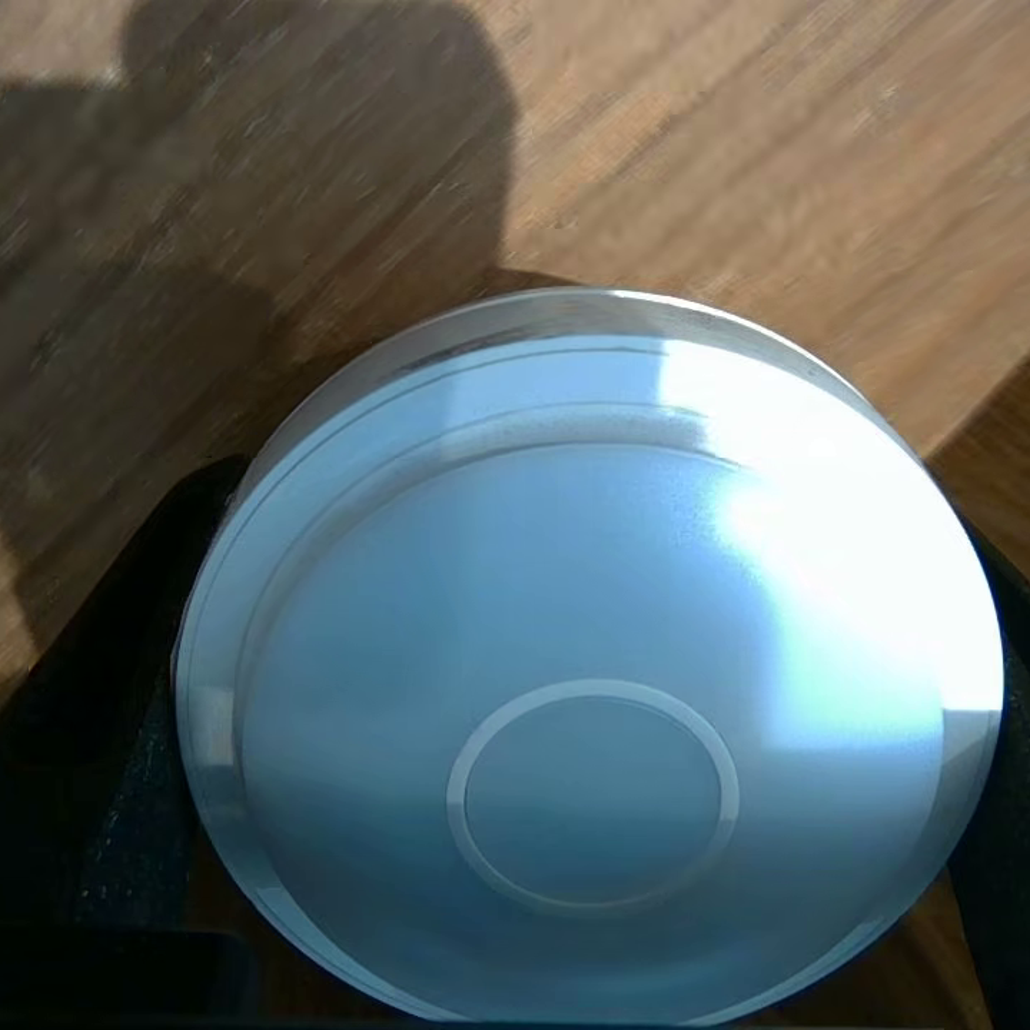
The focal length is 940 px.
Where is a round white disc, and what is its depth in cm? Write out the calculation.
Position in the image: (585, 670)
Edges: (175, 651), (1005, 660)
Size in the image = √((1005 − 175)² + (660 − 651)²) = 830 px
Physical size ≈ 7.4 cm
Distance from the camera = focal length × physical size ÷ size in the image = 940 × 7.4 ÷ 830 = 8.4 cm
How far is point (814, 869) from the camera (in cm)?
8.6
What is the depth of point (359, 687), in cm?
8.1
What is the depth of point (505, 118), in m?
0.12
